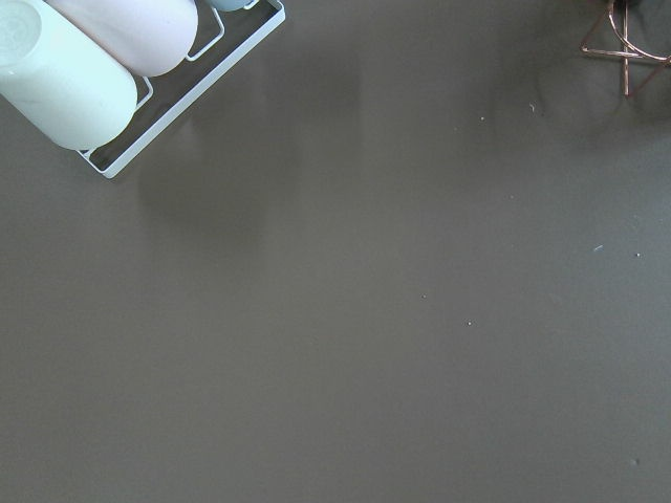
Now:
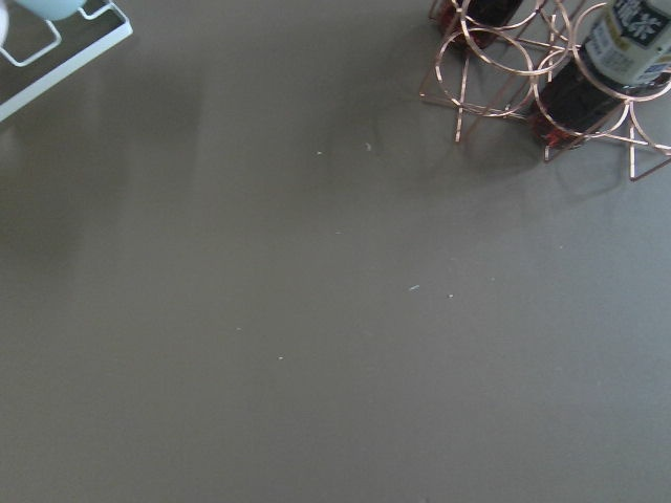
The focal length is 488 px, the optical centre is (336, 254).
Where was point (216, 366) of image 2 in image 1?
[406, 335]
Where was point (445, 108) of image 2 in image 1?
[609, 61]
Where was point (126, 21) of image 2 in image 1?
[281, 7]
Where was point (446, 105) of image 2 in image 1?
[610, 58]
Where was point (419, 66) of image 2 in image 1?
[575, 20]
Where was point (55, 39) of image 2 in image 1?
[220, 31]
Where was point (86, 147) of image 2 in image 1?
[258, 132]
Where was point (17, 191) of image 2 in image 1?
[201, 179]
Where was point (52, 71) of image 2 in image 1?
[221, 63]
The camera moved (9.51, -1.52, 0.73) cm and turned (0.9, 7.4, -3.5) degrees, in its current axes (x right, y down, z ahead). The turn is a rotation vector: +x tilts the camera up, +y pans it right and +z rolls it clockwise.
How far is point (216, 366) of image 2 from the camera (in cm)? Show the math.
Match in image 1: (406, 335)
Lens distortion: small
Corrected for the turn = (406, 335) rotated by (-0.9, -7.4, 3.5) degrees = (337, 344)
Parallax in x = 337 - 216 = 121 px
Pixels from centre = 337 - 336 = 1 px
Depth = (focal length × move right - pixels from centre × move ahead) / parallax = (488 × 9.51 - 1 × 0.73) / 121 = (4640.88 - 0.73) / 121 = 4640.15 / 121 = 38.3 cm
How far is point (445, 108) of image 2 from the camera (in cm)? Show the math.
Match in image 1: (609, 61)
Lens distortion: small
Corrected for the turn = (609, 61) rotated by (-0.9, -7.4, 3.5) degrees = (540, 95)
Parallax in x = 540 - 445 = 95 px
Pixels from centre = 540 - 336 = 204 px
Depth = (focal length × move right - pixels from centre × move ahead) / parallax = (488 × 9.51 - 204 × 0.73) / 95 = (4640.88 - 148.92) / 95 = 4491.96 / 95 = 47.3 cm
